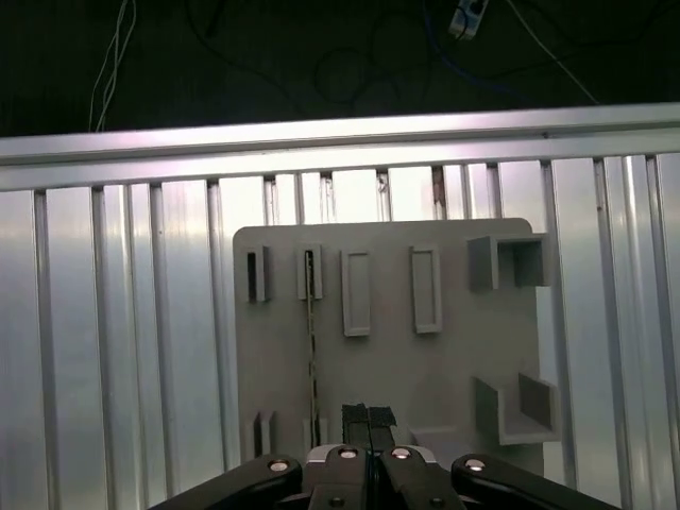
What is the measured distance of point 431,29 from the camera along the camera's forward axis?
1.15 meters

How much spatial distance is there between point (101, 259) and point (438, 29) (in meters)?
1.16

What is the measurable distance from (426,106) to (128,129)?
2.655 feet

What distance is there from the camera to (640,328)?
302mm

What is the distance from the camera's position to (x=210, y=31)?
113.0 centimetres

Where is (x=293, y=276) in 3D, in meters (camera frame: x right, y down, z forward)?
(-0.030, 0.010, 0.286)

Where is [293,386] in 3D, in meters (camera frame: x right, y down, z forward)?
(-0.030, 0.084, 0.284)

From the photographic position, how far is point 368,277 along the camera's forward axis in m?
0.28

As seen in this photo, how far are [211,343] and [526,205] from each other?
0.795 ft

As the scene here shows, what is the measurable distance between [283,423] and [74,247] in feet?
0.62

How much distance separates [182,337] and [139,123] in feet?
3.36

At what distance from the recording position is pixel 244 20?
113.3cm

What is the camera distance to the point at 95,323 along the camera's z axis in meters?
0.29

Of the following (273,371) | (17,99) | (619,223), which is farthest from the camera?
(17,99)

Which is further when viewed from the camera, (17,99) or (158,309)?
(17,99)

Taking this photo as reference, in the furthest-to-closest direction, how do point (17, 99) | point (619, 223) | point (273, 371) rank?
point (17, 99), point (619, 223), point (273, 371)

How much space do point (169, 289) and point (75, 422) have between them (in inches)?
4.35

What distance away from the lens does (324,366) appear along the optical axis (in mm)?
285

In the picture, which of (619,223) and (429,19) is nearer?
(619,223)

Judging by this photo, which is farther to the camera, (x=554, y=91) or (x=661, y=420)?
(x=554, y=91)

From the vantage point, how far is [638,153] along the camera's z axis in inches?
12.03

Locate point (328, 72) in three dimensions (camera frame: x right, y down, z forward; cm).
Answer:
(-2.5, -51.1, 113.7)

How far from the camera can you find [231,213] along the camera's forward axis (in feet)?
0.97
